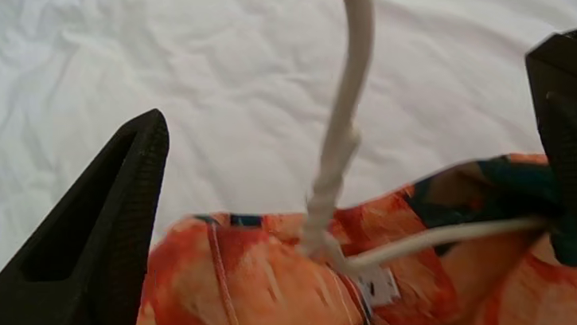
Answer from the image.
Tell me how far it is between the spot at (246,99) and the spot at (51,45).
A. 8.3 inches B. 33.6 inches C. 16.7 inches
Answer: A
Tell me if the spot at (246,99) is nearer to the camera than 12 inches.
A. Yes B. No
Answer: B
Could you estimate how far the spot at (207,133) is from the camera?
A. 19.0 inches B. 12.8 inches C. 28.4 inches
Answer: A
